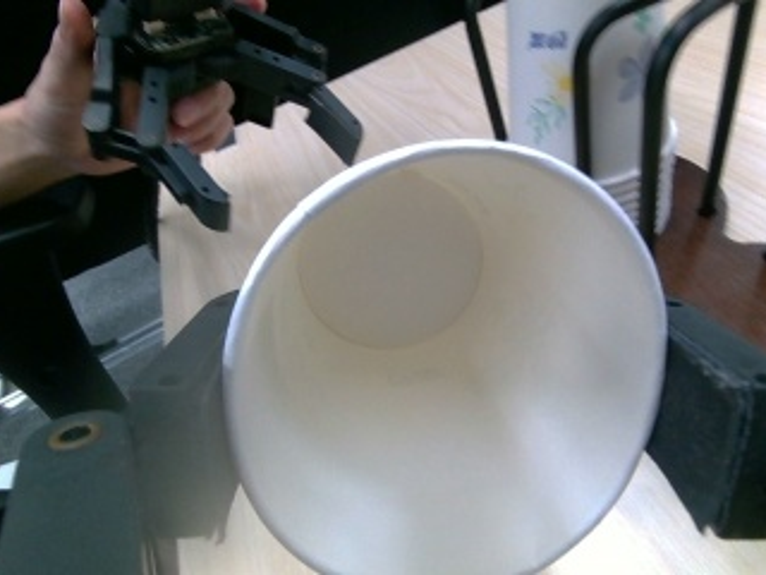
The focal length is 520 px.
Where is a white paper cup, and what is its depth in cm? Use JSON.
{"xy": [446, 360], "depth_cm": 13.8}
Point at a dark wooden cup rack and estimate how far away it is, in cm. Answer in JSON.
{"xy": [752, 257], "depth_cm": 21.9}
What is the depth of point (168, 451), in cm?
6.6
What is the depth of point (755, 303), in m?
0.205
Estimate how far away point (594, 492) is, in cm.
8.5
